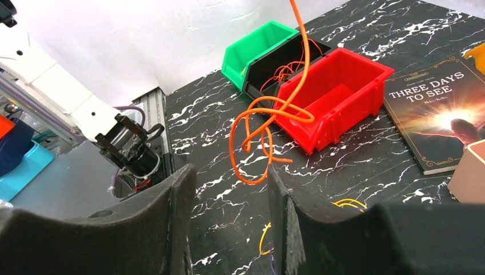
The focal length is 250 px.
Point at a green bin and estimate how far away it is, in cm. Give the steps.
Location: (253, 46)
Edge pixels: (226, 77), (279, 23)
Size in pixels = sqrt((279 - 226)^2 + (77 - 23)^2) = 76 px
Physical size: about 18.4 cm
Distance = focal length * physical size / size in pixels = 250 * 18.4 / 76 = 60.5 cm
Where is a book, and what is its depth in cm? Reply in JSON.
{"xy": [435, 95], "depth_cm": 40.8}
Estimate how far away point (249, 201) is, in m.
0.418
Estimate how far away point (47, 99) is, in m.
0.376
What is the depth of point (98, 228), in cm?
4.7
